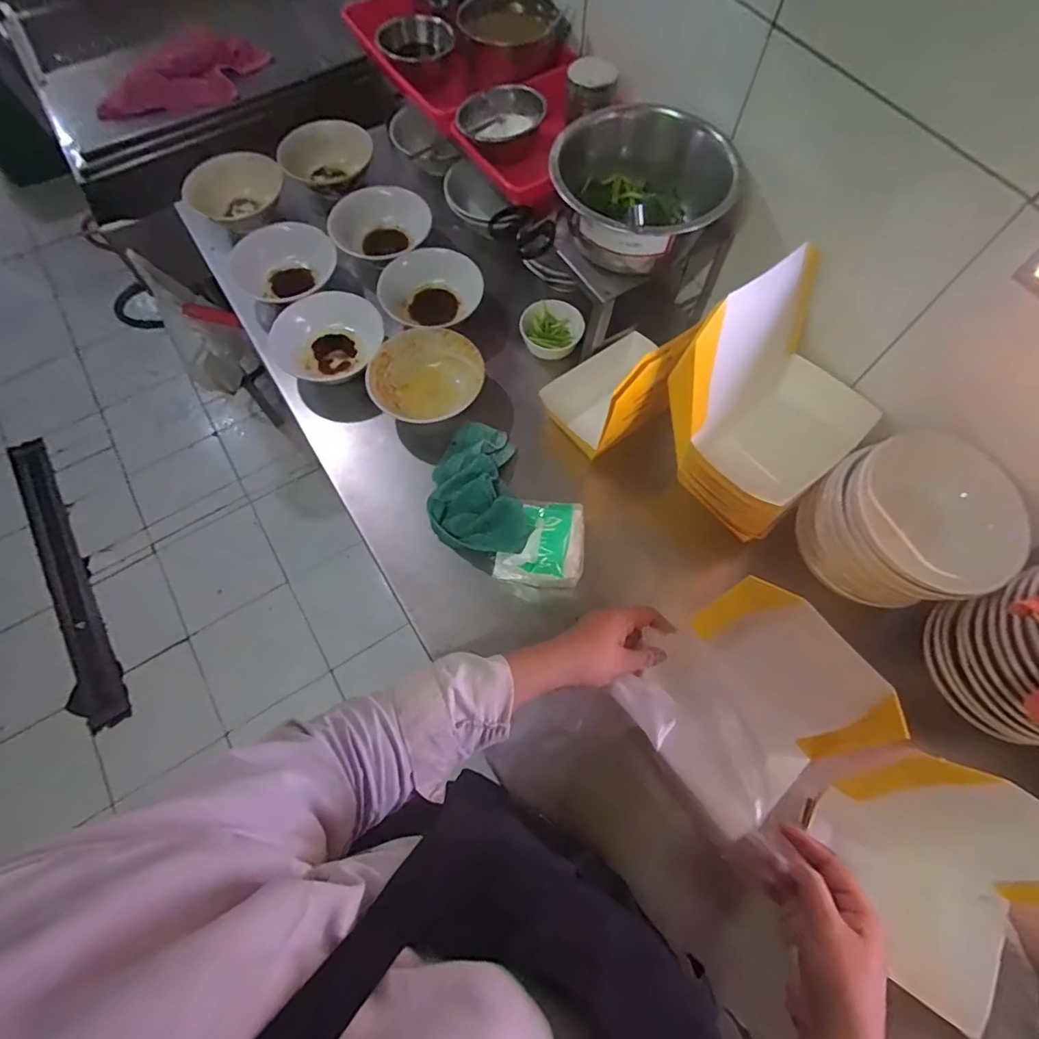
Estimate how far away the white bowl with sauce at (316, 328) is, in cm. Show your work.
Edge pixels: (267, 337), (384, 337)
Physical size: about 17.5 cm
Size in pixels = 384 - 267 = 117 px
Focal length: about 520 px
Distance = focal length * physical size / size in pixels = 520 * 17.5 / 117 = 77.8 cm
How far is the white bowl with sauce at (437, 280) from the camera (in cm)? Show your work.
Edge pixels: (376, 287), (484, 287)
Physical size: about 16.1 cm
Size in pixels = 484 - 376 = 108 px
Distance = focal length * physical size / size in pixels = 520 * 16.1 / 108 = 77.5 cm
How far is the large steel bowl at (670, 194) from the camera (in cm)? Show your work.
Edge pixels: (549, 175), (742, 175)
Physical size: about 22.5 cm
Size in pixels = 742 - 549 = 193 px
Distance = focal length * physical size / size in pixels = 520 * 22.5 / 193 = 60.6 cm
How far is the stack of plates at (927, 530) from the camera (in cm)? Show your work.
Edge pixels: (794, 527), (1031, 529)
Physical size: about 25.7 cm
Size in pixels = sqrt((1031 - 794)^2 + (529 - 527)^2) = 237 px
Distance = focal length * physical size / size in pixels = 520 * 25.7 / 237 = 56.4 cm
